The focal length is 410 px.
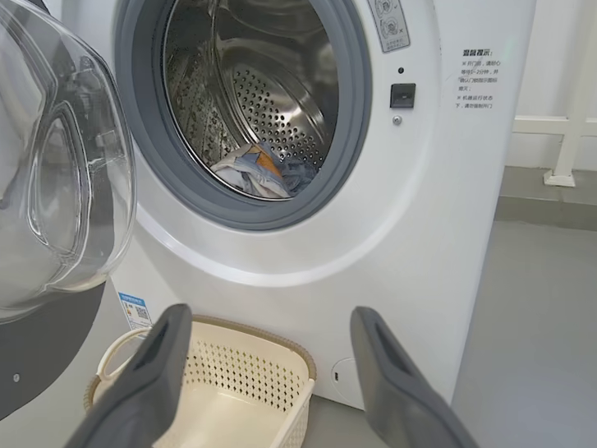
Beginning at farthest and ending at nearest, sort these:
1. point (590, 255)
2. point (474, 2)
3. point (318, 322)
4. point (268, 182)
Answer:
point (590, 255) > point (268, 182) > point (318, 322) > point (474, 2)

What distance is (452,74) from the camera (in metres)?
0.336

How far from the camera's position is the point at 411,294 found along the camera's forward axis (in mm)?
439

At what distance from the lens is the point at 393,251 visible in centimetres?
42.6

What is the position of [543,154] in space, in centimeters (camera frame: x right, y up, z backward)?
(60.8, 17.2, -106.2)

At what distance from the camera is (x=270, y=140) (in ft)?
2.528

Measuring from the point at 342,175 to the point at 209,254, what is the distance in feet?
0.742

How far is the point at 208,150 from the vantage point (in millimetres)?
628

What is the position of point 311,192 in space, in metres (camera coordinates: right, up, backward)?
(0.014, 0.034, -0.448)

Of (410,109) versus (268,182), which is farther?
(268,182)

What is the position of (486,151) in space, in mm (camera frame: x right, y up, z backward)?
(155, 59, -351)

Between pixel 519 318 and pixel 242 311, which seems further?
pixel 519 318

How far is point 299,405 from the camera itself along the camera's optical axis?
0.423m

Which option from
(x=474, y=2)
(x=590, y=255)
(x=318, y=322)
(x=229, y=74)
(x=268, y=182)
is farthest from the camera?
(x=590, y=255)

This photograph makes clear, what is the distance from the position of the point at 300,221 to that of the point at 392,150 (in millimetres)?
135

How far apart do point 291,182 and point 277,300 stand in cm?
21.0

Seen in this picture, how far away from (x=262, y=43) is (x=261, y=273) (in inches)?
15.87

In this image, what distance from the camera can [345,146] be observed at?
40.8 centimetres

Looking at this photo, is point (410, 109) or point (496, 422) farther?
point (496, 422)

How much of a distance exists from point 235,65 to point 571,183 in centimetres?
84.8

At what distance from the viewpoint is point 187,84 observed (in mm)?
665

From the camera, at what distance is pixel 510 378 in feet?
2.042

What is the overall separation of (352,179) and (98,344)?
59.4 centimetres
